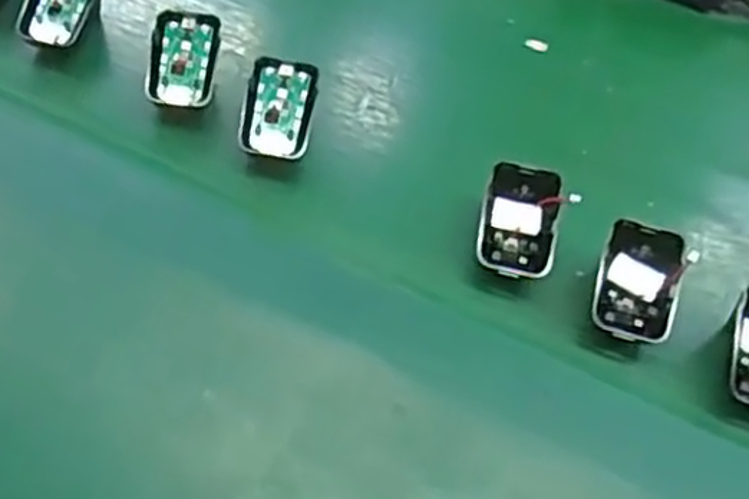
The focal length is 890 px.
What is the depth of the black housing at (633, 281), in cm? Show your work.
Edge pixels: (654, 227), (625, 340)
Physical span ≈ 6.7 cm
Span in the image = √((654 − 625)² + (340 − 227)²) = 117 px
Depth = focal length × physical span ÷ span in the image = 890 × 6.7 ÷ 117 = 51.0 cm
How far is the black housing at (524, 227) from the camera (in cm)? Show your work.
Edge pixels: (528, 166), (510, 278)
Physical span ≈ 6.7 cm
Span in the image = √((528 − 510)² + (278 − 166)²) = 113 px
Depth = focal length × physical span ÷ span in the image = 890 × 6.7 ÷ 113 = 52.8 cm
